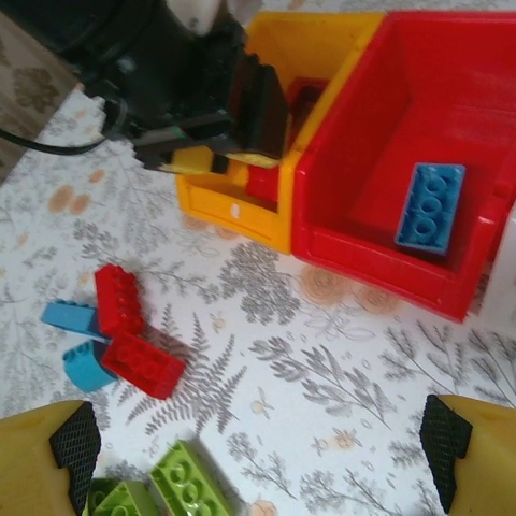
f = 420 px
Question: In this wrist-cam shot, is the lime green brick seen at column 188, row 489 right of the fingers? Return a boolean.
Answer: false

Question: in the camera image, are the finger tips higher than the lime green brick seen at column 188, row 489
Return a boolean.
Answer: true

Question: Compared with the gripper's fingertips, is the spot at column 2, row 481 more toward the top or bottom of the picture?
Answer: bottom

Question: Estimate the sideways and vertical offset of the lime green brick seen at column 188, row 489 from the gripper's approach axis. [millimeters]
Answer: left 45 mm, down 189 mm

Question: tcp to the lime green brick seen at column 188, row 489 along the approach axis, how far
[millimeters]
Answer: approximately 119 mm

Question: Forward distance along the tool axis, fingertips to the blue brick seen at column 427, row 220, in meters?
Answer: approximately 0.18 m

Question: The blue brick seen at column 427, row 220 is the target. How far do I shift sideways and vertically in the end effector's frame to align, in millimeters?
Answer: right 111 mm, down 21 mm

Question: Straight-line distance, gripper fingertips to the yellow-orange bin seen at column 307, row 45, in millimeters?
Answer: approximately 330 mm

